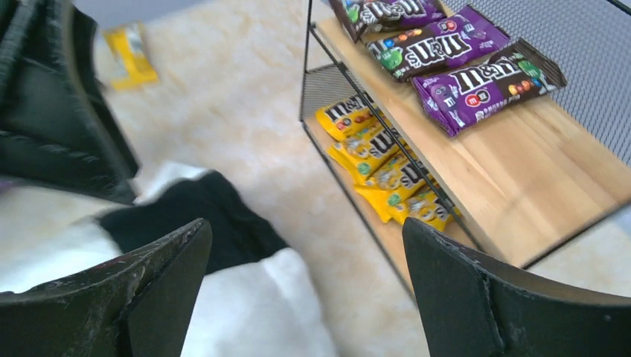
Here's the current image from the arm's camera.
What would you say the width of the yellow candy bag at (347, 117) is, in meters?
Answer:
Somewhere near 0.067 meters.
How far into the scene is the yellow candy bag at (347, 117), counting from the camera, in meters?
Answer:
Estimated at 0.438 meters.
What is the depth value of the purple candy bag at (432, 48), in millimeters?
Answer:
About 283 millimeters from the camera.
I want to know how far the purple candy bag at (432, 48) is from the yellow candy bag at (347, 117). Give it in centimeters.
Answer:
approx 16.9 centimeters
